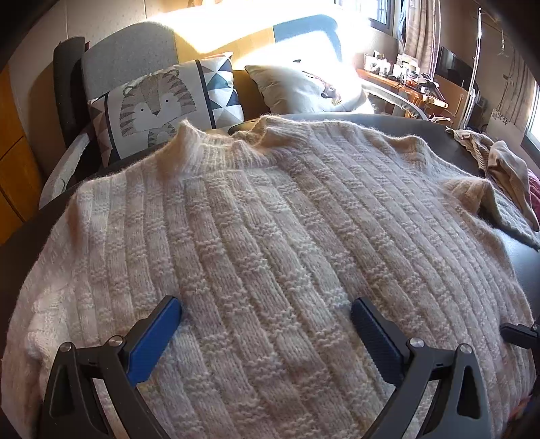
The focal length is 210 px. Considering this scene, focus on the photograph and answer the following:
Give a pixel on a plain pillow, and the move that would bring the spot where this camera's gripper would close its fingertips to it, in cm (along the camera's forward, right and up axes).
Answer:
[304, 88], offset (45.3, 13.6, 55.3)

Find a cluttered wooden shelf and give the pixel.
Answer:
(405, 81)

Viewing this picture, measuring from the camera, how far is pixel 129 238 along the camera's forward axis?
5.44 inches

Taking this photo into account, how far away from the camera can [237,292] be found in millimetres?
115

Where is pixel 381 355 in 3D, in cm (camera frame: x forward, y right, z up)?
(7.1, 5.2, -5.3)

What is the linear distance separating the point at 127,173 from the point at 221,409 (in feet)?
0.733

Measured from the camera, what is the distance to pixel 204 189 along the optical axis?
0.533 ft

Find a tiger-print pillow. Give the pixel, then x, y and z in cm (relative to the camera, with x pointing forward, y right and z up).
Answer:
[159,105], at (48.4, -32.7, 40.4)

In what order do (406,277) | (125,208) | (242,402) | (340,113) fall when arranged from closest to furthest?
(242,402) < (406,277) < (125,208) < (340,113)

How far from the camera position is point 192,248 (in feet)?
0.435

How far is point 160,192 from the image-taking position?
16.6 centimetres

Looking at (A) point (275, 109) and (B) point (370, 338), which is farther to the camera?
(A) point (275, 109)

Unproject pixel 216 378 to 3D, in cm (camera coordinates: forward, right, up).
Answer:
(8.7, -2.5, -7.3)

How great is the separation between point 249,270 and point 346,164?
143 millimetres

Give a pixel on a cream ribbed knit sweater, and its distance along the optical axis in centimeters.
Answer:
(270,230), 13.9 centimeters

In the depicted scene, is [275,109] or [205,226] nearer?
[205,226]

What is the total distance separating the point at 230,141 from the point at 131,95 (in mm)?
555

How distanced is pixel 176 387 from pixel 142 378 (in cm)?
3.4

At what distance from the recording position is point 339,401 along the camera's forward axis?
0.253 feet

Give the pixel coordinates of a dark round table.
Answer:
[527,267]

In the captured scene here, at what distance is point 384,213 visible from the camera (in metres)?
0.149

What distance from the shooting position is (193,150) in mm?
184
